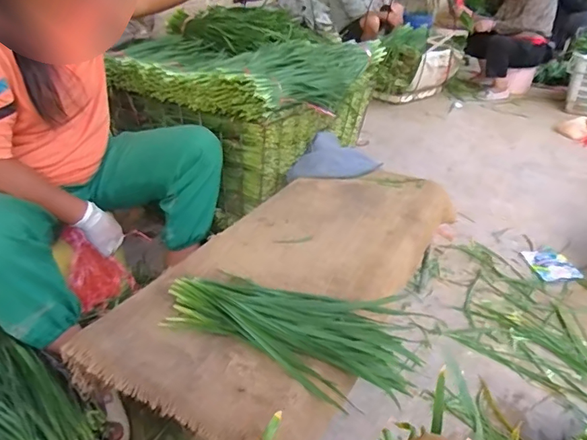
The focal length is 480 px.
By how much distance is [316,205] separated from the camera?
1.134 metres

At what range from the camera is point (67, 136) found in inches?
42.52

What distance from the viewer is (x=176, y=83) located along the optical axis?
4.099 feet

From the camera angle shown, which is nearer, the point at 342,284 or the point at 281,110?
the point at 342,284

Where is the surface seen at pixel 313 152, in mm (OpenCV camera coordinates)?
(53, -181, 1274)

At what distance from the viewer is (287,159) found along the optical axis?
130.3 centimetres

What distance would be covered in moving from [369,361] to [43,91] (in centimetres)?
81.0

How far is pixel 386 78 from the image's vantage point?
2.826 meters

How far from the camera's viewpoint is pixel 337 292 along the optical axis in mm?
858

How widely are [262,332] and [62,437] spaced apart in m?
0.363

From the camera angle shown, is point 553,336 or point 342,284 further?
point 553,336

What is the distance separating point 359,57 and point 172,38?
0.614m

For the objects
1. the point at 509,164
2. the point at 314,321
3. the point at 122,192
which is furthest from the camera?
the point at 509,164

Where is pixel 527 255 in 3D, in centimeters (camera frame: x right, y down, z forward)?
(76.9, 11.8, 156.7)

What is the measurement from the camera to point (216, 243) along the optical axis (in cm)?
99.2

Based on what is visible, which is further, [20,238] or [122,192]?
[122,192]

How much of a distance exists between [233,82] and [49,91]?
0.393 m

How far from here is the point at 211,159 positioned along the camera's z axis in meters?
1.151

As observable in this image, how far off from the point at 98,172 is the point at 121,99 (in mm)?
402

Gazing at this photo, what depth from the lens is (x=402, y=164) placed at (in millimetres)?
2235

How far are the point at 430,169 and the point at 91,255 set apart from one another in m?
1.589

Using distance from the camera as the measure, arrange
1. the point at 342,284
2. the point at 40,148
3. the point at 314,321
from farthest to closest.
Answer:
the point at 40,148, the point at 342,284, the point at 314,321

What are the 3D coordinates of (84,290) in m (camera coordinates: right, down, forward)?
(-0.524, 0.178, 1.195)
